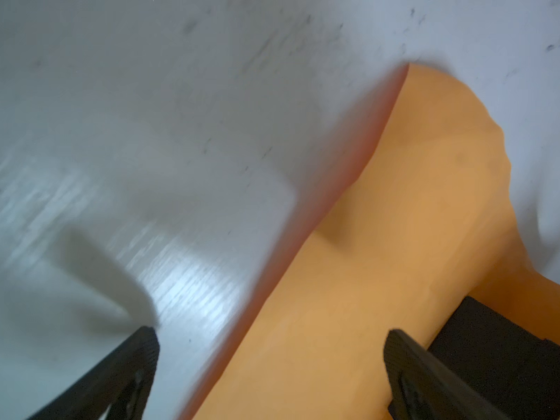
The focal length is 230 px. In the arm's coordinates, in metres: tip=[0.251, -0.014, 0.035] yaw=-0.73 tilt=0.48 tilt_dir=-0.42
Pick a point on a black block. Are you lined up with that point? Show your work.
Black block: pixel (503, 353)
Spot straight below the gripper: (246, 297)
Gap right in the picture ≈ 0.192 m
Gap up in the picture ≈ -0.083 m
Picture right, in the arm's axes = (cos(yaw), sin(yaw)) = (cos(-0.73), sin(-0.73)) = (0.745, -0.667)
Picture up, in the arm's axes = (-sin(yaw), cos(yaw)) = (0.667, 0.745)
Move = gap right · picture right + gap up · picture up = 0.192 · (0.745, -0.667) + (-0.083) · (0.667, 0.745) = (0.088, -0.190) m
Goal = tip + move = (0.251, -0.014) + (0.088, -0.190) = (0.339, -0.204) m
Length of the move = √(0.088² + (-0.190)²) = 0.209 m
Lined up (within 0.02 m)? 0.209 ≥ 0.02, so no
